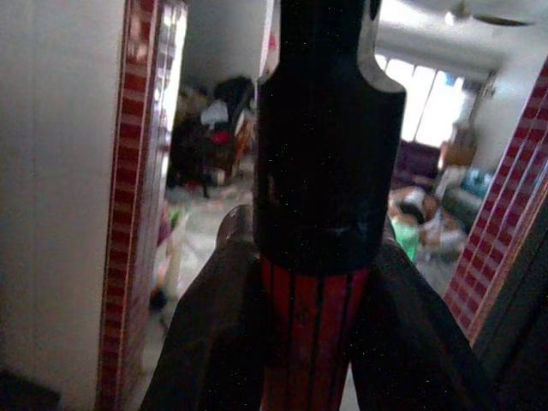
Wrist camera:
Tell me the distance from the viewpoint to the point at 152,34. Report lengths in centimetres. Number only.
64.6
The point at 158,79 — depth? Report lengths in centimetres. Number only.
71.1
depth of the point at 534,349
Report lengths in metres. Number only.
0.833
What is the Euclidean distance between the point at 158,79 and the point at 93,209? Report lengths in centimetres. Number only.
32.4
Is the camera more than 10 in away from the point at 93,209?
yes
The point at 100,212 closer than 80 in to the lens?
yes
